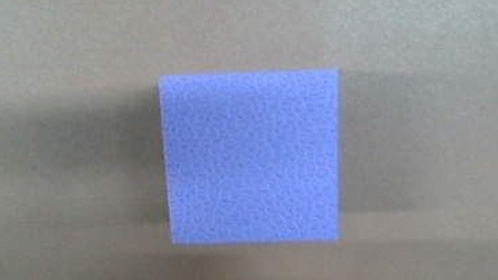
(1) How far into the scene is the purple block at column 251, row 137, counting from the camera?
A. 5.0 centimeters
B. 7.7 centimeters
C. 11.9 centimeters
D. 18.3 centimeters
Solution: D.
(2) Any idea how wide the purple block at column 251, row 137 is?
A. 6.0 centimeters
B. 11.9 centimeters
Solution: A.
